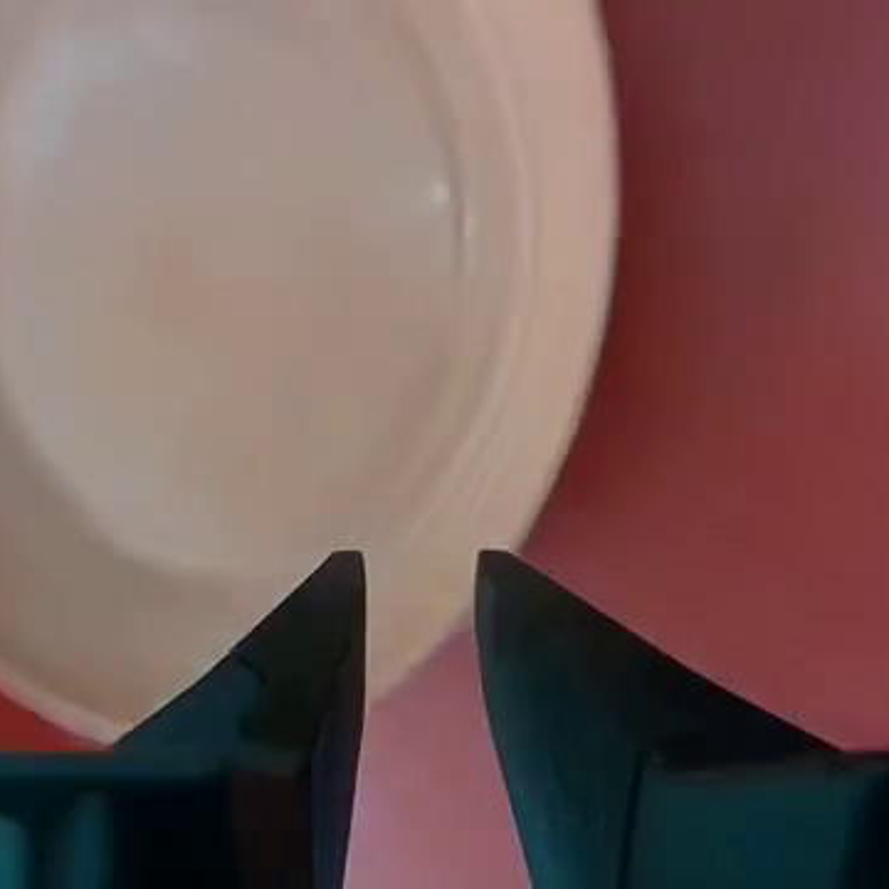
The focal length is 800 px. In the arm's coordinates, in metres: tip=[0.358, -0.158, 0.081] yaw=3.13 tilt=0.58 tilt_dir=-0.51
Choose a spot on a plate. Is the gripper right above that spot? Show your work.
Plate: at (211, 235)
Going straight down, the gripper lands at: (584, 507)
Error right in the picture ≈ -0.100 m
Error up in the picture ≈ 0.069 m
Picture right, in the arm's axes = (cos(yaw), sin(yaw)) = (cos(3.13), sin(3.13)) = (-1.000, 0.012)
Picture up, in the arm's axes = (-sin(yaw), cos(yaw)) = (-0.012, -1.000)
Move = error right × picture right + error up × picture up = -0.100 × (-1.000, 0.012) + 0.069 × (-0.012, -1.000) = (0.099, -0.070) m
Goal = tip + move = (0.358, -0.158) + (0.099, -0.070) = (0.457, -0.228) m
Length of the move = √(0.099² + (-0.070)²) = 0.121 m
Lined up (within 0.02 m)? 0.121 ≥ 0.02, so no
